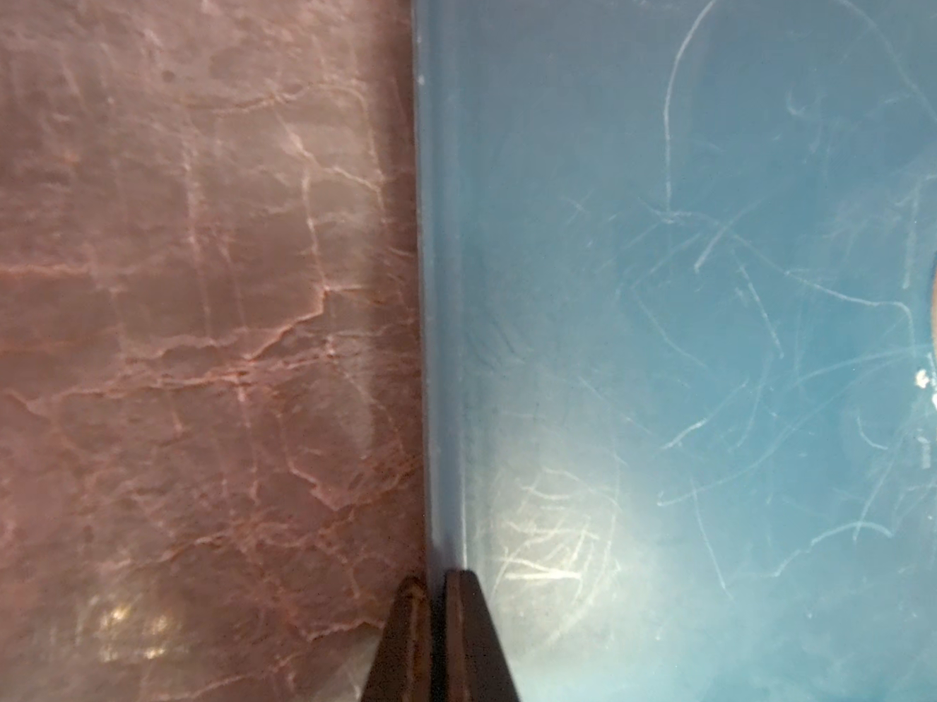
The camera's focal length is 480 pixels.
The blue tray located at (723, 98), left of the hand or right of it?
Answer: right
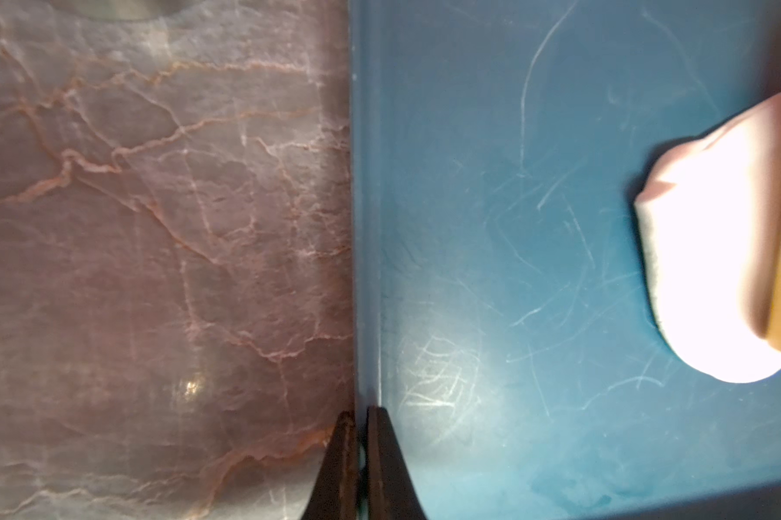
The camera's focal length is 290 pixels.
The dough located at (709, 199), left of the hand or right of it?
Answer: right
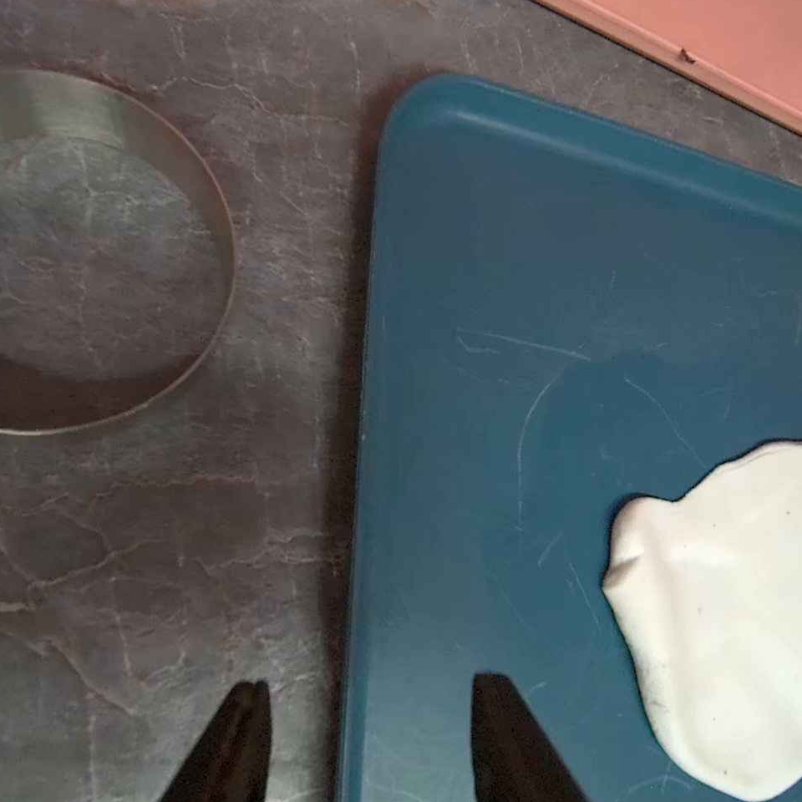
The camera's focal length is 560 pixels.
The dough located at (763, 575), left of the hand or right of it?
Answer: right
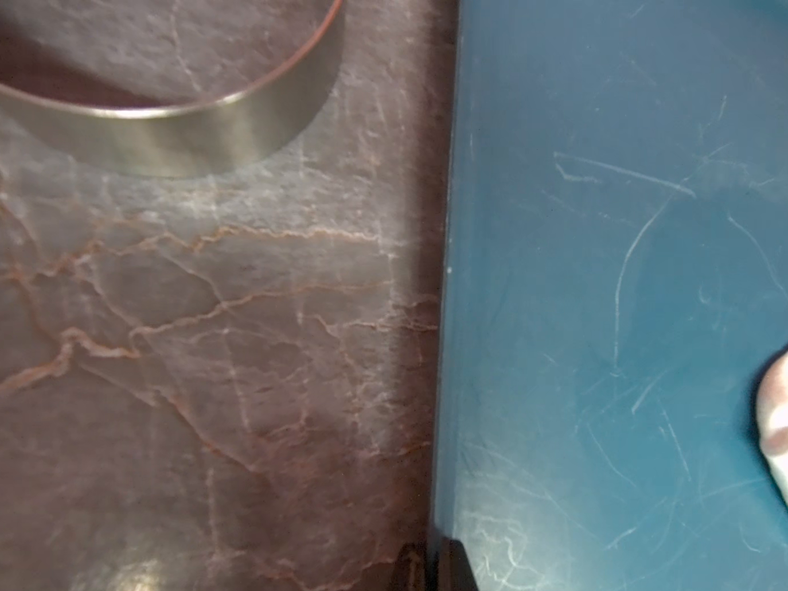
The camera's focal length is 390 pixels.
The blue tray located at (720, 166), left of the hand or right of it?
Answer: right
